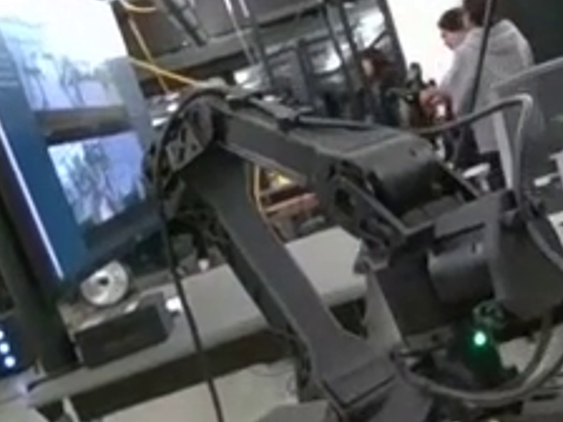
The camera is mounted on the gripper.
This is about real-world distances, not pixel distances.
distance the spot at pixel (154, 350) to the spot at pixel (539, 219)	727 mm
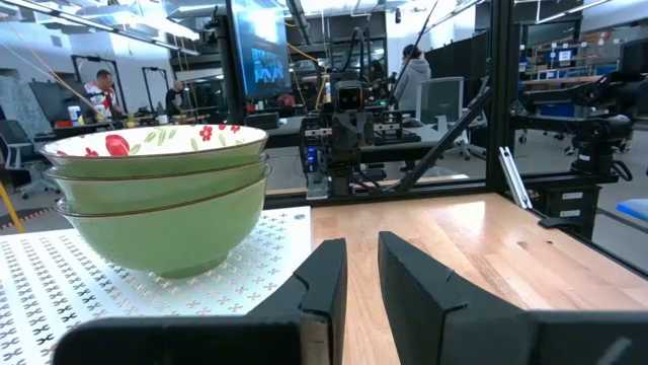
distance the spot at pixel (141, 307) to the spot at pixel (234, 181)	83 mm
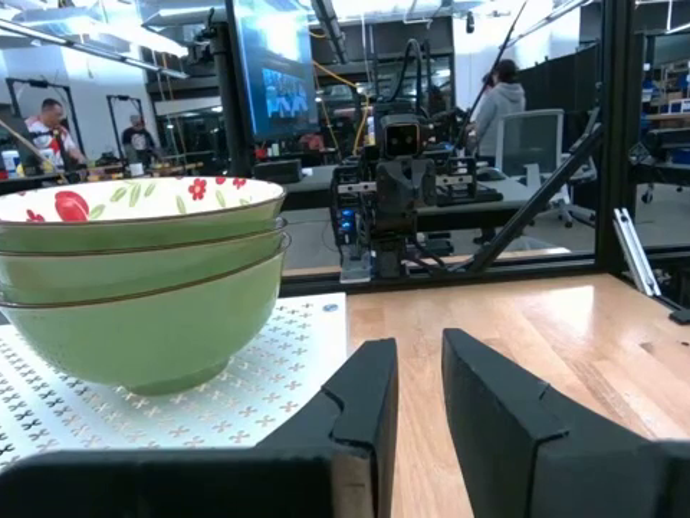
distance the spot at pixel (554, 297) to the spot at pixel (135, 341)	631 mm
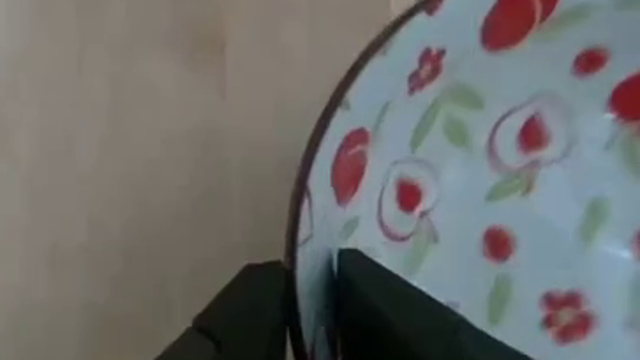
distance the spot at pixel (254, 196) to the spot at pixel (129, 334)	43 mm
